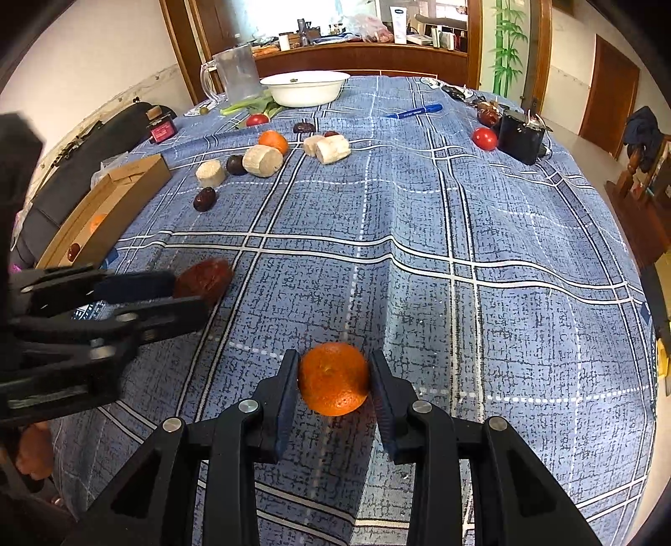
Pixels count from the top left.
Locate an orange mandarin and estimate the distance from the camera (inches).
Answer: (334, 377), 4.0 in
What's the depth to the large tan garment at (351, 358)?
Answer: There isn't a large tan garment in this view.
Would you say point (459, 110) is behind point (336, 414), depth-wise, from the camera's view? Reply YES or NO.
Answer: YES
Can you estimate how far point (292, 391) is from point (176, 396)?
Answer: Approximately 3.5 in.
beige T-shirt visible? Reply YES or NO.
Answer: NO
